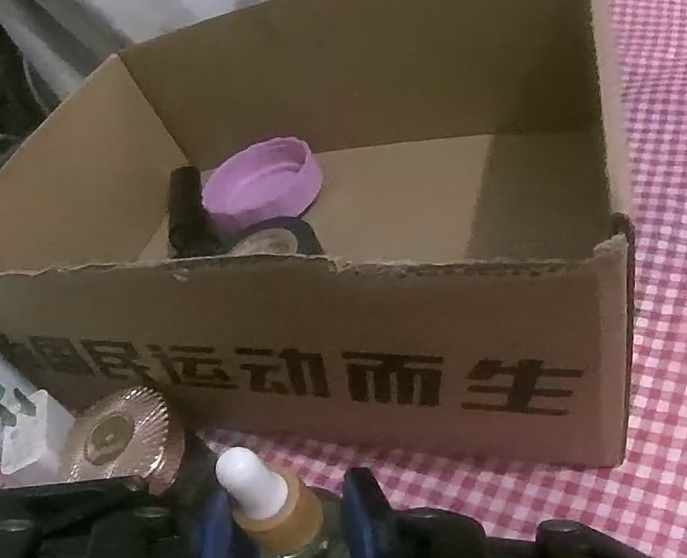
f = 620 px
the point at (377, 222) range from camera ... 338 mm
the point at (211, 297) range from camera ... 184 mm
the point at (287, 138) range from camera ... 386 mm
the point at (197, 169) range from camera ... 447 mm
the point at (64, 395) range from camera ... 301 mm
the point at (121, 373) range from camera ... 254 mm
